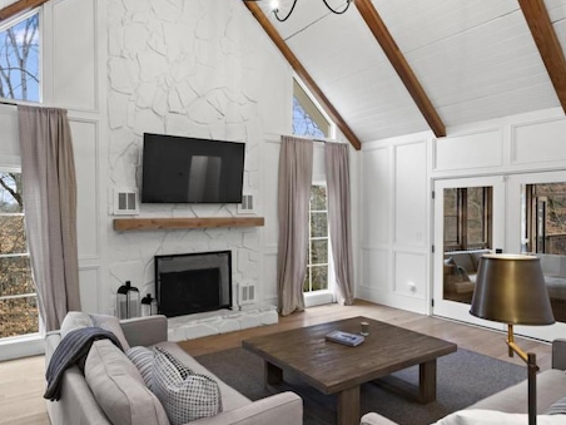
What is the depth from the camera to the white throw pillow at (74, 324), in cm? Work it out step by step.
Edge pixels: (59, 331), (90, 318)
Actual span across the view ≈ 21.5 cm
Apparent span = √((90 − 59)² + (331 − 318)²) = 34 px
Focal length ≈ 420 px
Depth = focal length × actual span / apparent span = 420 × 21.5 / 34 = 265.6 cm
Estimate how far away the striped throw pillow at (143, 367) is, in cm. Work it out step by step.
Edge pixels: (127, 350), (150, 387)
Actual span across the view ≈ 23.1 cm
Apparent span = √((150 − 127)² + (387 − 350)²) = 44 px
Depth = focal length × actual span / apparent span = 420 × 23.1 / 44 = 220.5 cm
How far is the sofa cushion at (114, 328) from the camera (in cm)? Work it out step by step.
Edge pixels: (89, 314), (129, 348)
Actual span across the view ≈ 35.4 cm
Apparent span = √((129 − 89)² + (348 − 314)²) = 52 px
Depth = focal length × actual span / apparent span = 420 × 35.4 / 52 = 285.9 cm
